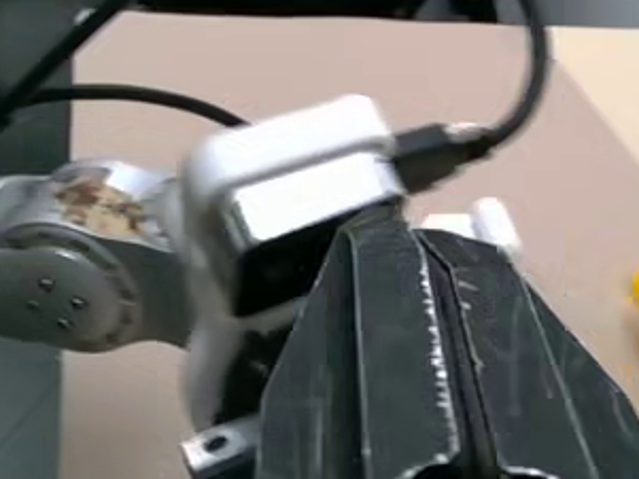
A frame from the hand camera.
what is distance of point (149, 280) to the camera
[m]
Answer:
Approximately 0.273 metres.
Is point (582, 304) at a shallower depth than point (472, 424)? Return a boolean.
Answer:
False
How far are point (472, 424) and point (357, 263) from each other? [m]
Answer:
Approximately 0.021 metres.
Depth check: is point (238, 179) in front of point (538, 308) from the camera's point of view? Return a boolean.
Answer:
False
